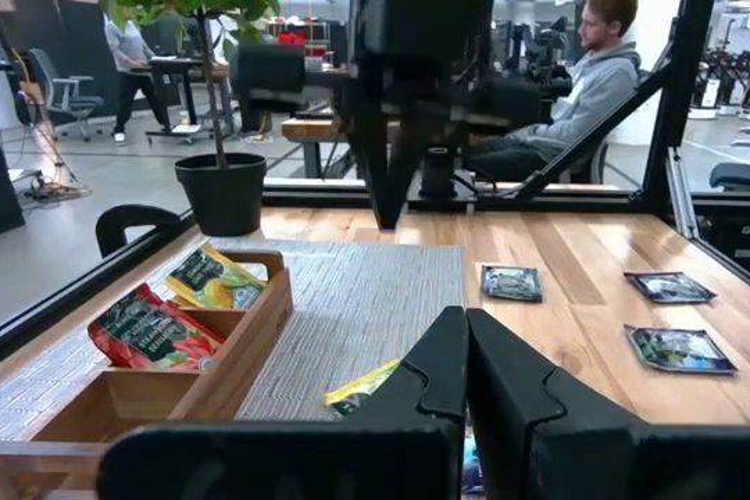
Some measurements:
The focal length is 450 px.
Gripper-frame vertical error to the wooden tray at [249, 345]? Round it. Shift 0.13 m down.
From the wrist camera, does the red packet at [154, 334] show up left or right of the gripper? Left.
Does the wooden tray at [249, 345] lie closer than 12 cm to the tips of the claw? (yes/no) No.
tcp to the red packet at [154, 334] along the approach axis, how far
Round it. Still 0.18 m.
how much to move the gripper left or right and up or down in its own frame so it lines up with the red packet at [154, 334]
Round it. You'd move 0.21 m left and 0.11 m down.
